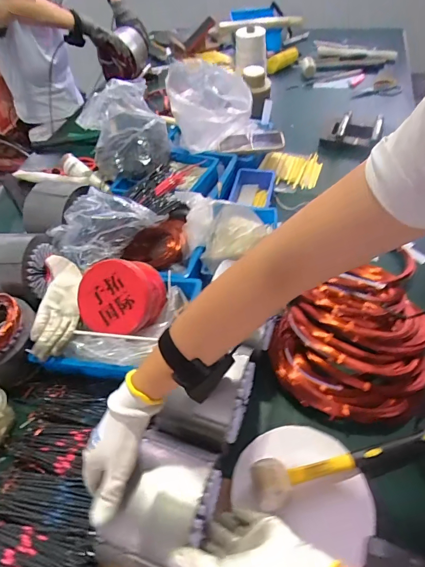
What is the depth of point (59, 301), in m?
0.645
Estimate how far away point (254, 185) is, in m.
0.910
